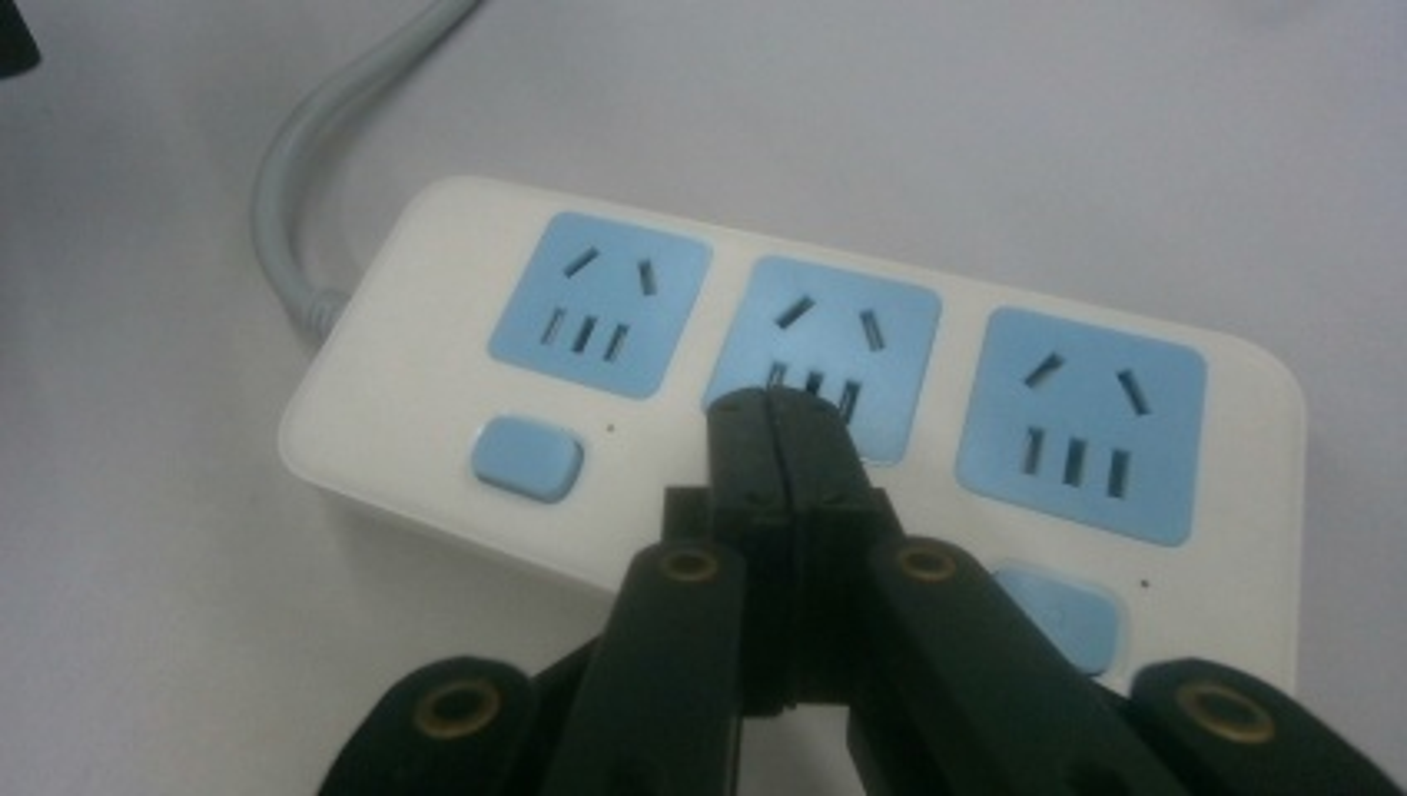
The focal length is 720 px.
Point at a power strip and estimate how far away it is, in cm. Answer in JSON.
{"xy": [1076, 432], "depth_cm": 11.1}
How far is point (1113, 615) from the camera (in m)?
0.099
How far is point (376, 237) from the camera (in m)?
0.183
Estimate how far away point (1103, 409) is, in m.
0.112
